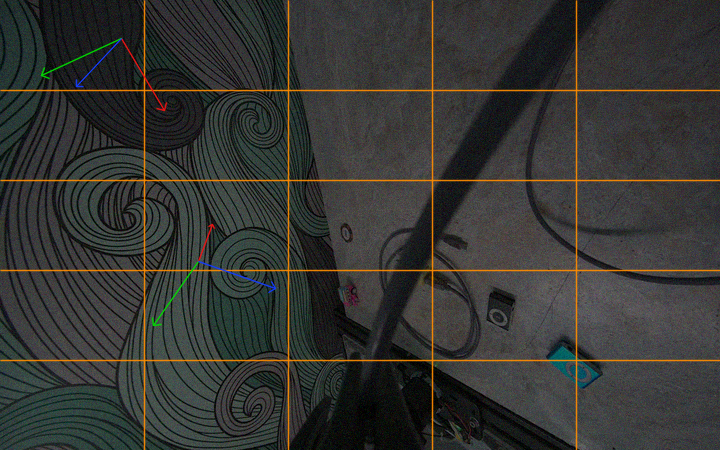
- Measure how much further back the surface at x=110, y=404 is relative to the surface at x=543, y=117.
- 6.1 inches.
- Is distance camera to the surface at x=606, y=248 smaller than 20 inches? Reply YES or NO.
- YES.
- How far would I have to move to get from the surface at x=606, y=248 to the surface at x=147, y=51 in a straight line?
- 26.3 inches.
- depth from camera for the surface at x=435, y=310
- 16.1 inches.
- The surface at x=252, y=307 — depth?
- 21.4 inches.
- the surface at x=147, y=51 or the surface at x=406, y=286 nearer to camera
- The surface at x=406, y=286.
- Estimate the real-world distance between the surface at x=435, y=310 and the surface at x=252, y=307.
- 15.1 inches.
